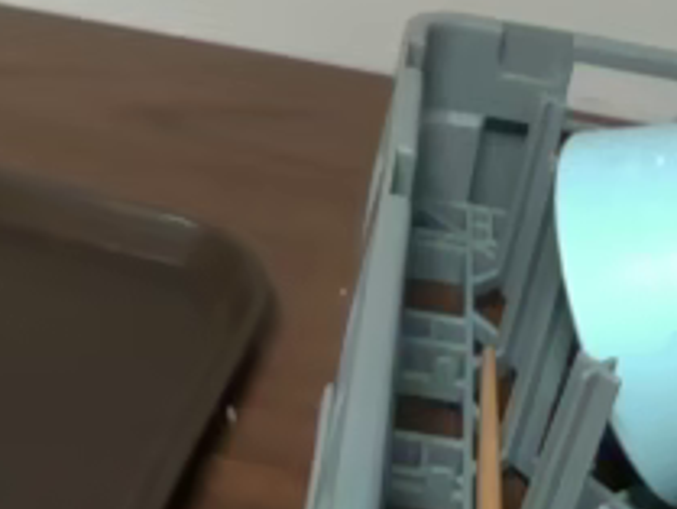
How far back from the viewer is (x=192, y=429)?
13.60 inches

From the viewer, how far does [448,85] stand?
437 millimetres

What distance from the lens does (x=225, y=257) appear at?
421mm

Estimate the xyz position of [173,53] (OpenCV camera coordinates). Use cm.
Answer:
(-9.2, -11.3, 59.1)

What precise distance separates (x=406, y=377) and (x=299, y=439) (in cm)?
4.2

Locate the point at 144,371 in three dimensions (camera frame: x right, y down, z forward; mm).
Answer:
(-66, 40, 368)

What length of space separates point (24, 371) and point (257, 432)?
8.1 centimetres

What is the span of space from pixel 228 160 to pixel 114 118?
6.5 centimetres

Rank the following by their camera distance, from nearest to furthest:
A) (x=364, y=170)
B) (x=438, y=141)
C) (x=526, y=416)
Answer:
(x=526, y=416) → (x=438, y=141) → (x=364, y=170)

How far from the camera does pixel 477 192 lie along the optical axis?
464 millimetres

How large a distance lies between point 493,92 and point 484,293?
3.35 inches

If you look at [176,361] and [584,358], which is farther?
[176,361]

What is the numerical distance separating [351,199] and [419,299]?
8.9cm

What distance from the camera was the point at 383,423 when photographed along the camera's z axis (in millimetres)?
213

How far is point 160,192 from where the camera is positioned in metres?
0.47

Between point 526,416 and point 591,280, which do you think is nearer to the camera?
point 591,280

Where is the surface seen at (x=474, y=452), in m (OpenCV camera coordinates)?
(0.044, 0.063, 0.339)

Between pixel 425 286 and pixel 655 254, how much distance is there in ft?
0.52

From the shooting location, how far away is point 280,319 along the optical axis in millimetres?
405

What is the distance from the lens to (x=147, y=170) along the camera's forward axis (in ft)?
1.58

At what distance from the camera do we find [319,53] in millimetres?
604

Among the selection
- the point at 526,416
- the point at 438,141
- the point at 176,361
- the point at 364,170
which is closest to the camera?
the point at 526,416

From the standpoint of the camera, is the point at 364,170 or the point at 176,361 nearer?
the point at 176,361
